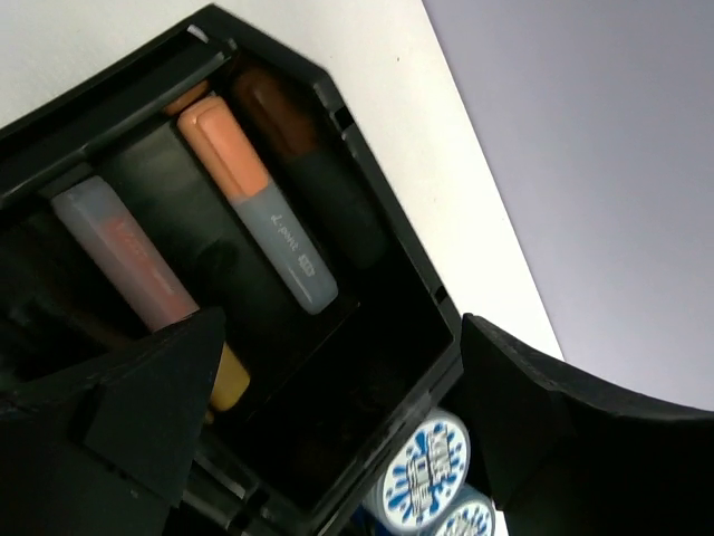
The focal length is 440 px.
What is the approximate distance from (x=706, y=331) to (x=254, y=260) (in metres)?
0.299

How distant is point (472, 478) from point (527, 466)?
0.195 metres

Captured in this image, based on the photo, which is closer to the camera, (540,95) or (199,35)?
(199,35)

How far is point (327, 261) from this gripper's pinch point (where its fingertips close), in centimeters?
10.1

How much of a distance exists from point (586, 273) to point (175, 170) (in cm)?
29.3

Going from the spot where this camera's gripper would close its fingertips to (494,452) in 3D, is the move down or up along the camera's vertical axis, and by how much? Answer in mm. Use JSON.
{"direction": "down", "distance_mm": 29}

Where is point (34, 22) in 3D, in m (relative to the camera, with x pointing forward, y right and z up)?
(0.165, -0.123, 0.095)

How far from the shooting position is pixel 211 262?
215mm

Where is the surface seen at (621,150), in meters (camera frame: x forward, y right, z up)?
(0.247, 0.151, 0.069)

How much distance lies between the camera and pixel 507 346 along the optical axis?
0.352ft

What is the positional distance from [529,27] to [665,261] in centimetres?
16.8

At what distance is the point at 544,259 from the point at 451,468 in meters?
0.195

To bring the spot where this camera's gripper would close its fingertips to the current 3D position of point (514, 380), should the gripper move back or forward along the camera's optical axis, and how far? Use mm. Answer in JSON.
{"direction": "back", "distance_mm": 53}

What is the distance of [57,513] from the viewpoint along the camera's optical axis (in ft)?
0.236

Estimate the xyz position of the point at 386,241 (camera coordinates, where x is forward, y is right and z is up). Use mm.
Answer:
(192, 13, 13)

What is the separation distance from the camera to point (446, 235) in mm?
309

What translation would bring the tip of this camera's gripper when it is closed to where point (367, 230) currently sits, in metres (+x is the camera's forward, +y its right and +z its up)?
(0.048, 0.011, 0.035)

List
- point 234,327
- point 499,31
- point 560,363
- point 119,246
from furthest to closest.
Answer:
point 499,31, point 234,327, point 119,246, point 560,363

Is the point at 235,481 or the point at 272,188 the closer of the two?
the point at 235,481

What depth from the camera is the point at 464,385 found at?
0.756ft

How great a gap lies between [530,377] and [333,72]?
20.6 cm

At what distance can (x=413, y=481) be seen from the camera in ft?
0.717

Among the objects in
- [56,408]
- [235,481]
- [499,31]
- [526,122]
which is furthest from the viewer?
[526,122]

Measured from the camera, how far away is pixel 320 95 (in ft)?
0.502

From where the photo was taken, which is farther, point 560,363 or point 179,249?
point 179,249

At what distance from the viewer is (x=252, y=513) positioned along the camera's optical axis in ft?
0.525

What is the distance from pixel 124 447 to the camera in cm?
8.8
